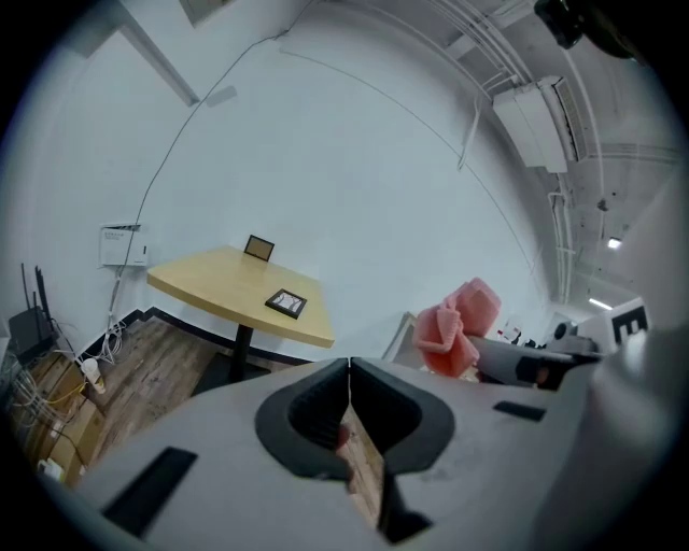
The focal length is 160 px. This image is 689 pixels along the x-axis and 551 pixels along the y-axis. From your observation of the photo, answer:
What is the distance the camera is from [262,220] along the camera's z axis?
83.5 centimetres

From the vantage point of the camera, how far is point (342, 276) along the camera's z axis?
104.4 cm

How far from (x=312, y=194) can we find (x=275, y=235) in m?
0.320

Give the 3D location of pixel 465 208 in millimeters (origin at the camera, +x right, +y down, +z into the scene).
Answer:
(1035, -584, 1155)

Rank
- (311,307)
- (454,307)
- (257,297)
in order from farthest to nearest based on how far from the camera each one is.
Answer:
(311,307)
(257,297)
(454,307)

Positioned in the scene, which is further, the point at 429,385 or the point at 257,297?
the point at 257,297

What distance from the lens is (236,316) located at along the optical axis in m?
0.367

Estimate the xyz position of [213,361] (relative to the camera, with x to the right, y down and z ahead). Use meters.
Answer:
(-0.836, 0.543, 0.794)

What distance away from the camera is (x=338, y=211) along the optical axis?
93.0 centimetres

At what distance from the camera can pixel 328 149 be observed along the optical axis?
32.03 inches

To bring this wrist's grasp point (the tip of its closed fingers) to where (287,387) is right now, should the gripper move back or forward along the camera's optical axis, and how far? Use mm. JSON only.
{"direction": "back", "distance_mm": 43}

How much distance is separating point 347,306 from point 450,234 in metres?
1.016

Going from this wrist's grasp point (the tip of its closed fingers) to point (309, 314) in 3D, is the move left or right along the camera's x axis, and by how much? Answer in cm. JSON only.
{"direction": "left", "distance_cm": 13.1}

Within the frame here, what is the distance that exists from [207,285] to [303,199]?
2.243 feet

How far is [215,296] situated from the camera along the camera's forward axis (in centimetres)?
37.2

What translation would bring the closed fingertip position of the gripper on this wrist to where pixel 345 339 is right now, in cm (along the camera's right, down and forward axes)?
(-1.1, 43.0, 107.0)

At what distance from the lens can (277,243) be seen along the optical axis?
89.1 cm

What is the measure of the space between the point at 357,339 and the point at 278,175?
48.54 inches

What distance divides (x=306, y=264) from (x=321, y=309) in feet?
1.365

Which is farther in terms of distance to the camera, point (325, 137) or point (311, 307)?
point (325, 137)

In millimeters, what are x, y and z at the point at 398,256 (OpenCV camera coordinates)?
(376, -135, 1106)

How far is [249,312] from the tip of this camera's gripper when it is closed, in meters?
0.387

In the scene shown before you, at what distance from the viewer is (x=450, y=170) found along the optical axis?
103.2cm

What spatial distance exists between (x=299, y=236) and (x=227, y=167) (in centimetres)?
59.4

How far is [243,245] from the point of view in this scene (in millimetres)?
843

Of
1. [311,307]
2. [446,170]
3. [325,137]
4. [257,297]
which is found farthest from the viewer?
[446,170]
